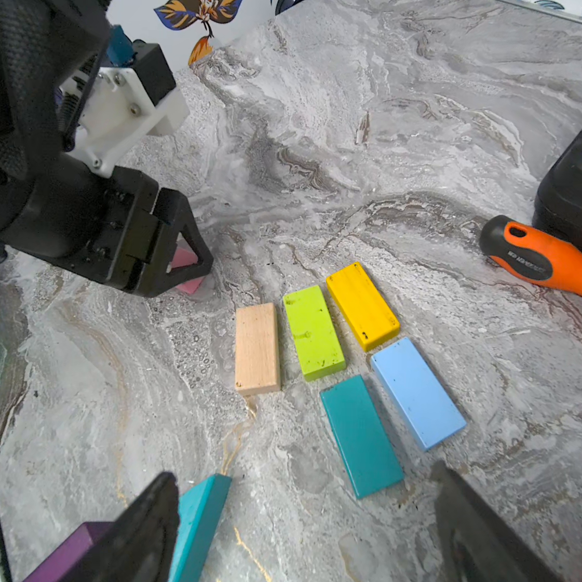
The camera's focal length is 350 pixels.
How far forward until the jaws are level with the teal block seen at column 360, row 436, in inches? About 3.4in
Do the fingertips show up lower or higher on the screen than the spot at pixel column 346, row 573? Higher
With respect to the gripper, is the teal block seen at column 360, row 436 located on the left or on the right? Right
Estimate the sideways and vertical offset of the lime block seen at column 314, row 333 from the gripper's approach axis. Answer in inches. 0.1in to the right, 1.7in down
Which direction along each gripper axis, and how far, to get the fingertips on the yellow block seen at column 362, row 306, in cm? 3.7cm to the right, 3.2cm down, 15.7cm forward
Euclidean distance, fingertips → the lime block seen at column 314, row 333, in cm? About 15.0cm
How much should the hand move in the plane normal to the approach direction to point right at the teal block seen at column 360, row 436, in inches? 1.1in to the right, 3.0in down
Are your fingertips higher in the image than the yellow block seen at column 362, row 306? No
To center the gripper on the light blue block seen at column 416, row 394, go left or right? Right
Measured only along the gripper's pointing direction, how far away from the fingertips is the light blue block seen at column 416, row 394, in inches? About 4.1in
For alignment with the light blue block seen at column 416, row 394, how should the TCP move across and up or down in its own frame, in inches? 2.5in to the right, 2.4in down
